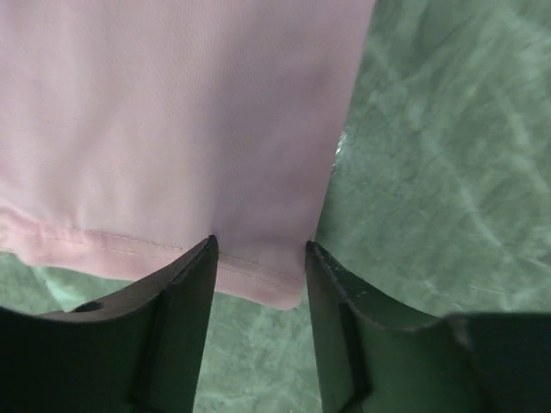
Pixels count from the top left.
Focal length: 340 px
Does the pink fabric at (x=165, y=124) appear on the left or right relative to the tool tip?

left

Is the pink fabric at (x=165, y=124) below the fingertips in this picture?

no

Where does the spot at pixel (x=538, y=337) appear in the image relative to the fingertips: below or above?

below

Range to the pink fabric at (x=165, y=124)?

about 5.1 in

